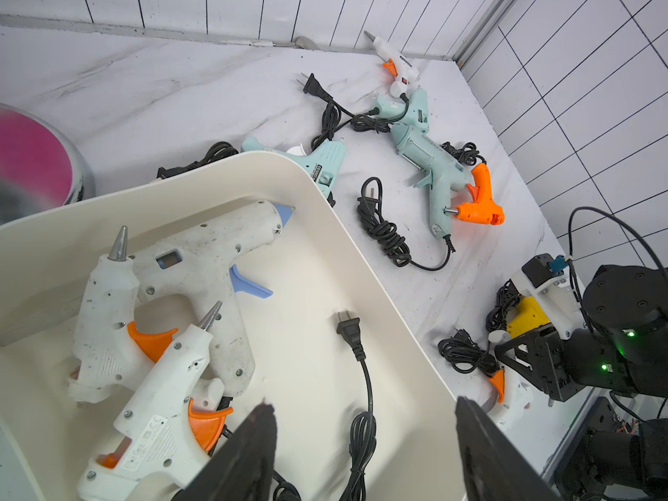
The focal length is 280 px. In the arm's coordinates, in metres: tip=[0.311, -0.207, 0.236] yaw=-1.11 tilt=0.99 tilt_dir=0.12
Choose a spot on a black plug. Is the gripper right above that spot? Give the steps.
Black plug: at (349, 328)
Going straight down, the gripper lands at: (255, 402)
Offset right in the picture ≈ 0.088 m
Offset up in the picture ≈ 0.068 m
Picture right, in the arm's axes = (cos(yaw), sin(yaw)) = (cos(-1.11), sin(-1.11)) = (0.445, -0.896)
Picture up, in the arm's axes = (-sin(yaw), cos(yaw)) = (0.896, 0.445)
Move = offset right × picture right + offset up × picture up = 0.088 × (0.445, -0.896) + 0.068 × (0.896, 0.445) = (0.100, -0.049) m
Goal = tip + move = (0.311, -0.207) + (0.100, -0.049) = (0.411, -0.256) m
Length of the move = √(0.100² + (-0.049)²) = 0.111 m
Lined up (within 0.02 m)? 0.111 ≥ 0.02, so no
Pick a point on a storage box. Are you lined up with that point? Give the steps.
Storage box: at (300, 335)
Going straight down, the gripper lands at: (255, 402)
Offset right in the picture ≈ 0.039 m
Offset up in the picture ≈ 0.061 m
Picture right, in the arm's axes = (cos(yaw), sin(yaw)) = (cos(-1.11), sin(-1.11)) = (0.445, -0.896)
Picture up, in the arm's axes = (-sin(yaw), cos(yaw)) = (0.896, 0.445)
Move = offset right × picture right + offset up × picture up = 0.039 × (0.445, -0.896) + 0.061 × (0.896, 0.445) = (0.072, -0.008) m
Goal = tip + move = (0.311, -0.207) + (0.072, -0.008) = (0.383, -0.215) m
Length of the move = √(0.072² + (-0.008)²) = 0.072 m
Lined up (within 0.02 m)? 0.072 ≥ 0.02, so no
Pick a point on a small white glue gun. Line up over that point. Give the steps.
Small white glue gun: at (515, 396)
Going straight down, the gripper lands at: (255, 402)
Offset right in the picture ≈ 0.309 m
Offset up in the picture ≈ 0.002 m
Picture right, in the arm's axes = (cos(yaw), sin(yaw)) = (cos(-1.11), sin(-1.11)) = (0.445, -0.896)
Picture up, in the arm's axes = (-sin(yaw), cos(yaw)) = (0.896, 0.445)
Move = offset right × picture right + offset up × picture up = 0.309 × (0.445, -0.896) + 0.002 × (0.896, 0.445) = (0.139, -0.276) m
Goal = tip + move = (0.311, -0.207) + (0.139, -0.276) = (0.450, -0.483) m
Length of the move = √(0.139² + (-0.276)²) = 0.309 m
Already lined up (within 0.02 m)? 0.309 ≥ 0.02, so no
